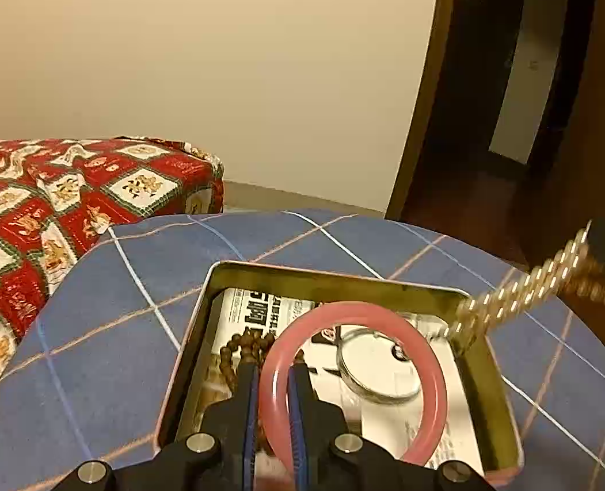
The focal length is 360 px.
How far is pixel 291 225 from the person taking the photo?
0.363 metres

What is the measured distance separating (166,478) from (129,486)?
0.036 feet

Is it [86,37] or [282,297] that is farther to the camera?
[86,37]

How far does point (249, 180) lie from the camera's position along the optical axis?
4.845ft

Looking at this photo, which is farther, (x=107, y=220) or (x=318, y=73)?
(x=318, y=73)

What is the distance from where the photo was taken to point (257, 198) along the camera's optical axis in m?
1.520

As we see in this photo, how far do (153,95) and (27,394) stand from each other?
1.398m

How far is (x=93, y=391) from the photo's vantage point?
18.4cm

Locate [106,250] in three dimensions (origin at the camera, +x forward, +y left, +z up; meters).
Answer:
(0.282, 0.173, -0.001)

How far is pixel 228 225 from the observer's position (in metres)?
0.350

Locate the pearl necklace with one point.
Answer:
[514,292]

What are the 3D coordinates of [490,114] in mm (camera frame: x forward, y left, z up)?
(2573, -1606, 1146)

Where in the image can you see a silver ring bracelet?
(376,375)

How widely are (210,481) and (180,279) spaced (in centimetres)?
23.1

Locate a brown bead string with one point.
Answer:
(235, 346)

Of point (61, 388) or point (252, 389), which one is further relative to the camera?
point (61, 388)

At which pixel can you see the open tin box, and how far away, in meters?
[189, 346], 0.194 meters

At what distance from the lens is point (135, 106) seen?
131.1cm

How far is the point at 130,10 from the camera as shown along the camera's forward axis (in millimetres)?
1069

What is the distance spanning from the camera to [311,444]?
76 millimetres

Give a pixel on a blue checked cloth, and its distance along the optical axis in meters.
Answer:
[94,346], 0.209 meters

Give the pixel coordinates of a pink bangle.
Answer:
[430, 367]

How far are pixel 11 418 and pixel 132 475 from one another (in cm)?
17.6
